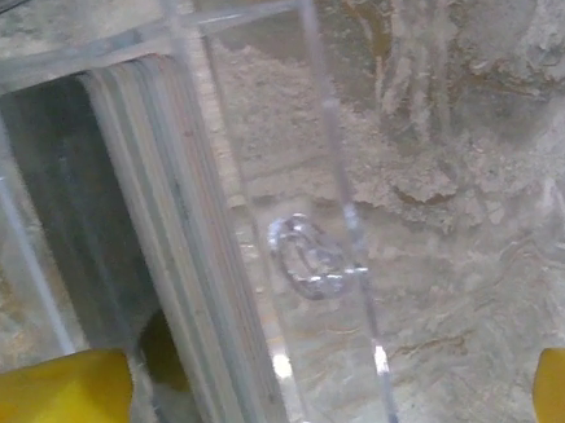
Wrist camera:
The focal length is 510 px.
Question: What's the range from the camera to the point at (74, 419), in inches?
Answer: 3.1 inches, roughly.

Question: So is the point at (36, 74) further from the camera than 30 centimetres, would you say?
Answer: nope

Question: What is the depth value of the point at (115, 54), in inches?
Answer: The point at (115, 54) sits about 6.2 inches away.

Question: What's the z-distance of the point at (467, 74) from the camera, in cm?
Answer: Somewhere near 23.2 centimetres.

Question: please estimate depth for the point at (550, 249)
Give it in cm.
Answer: I'd estimate 28.9 centimetres.

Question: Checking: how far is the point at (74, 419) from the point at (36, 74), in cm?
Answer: They're about 10.7 centimetres apart.

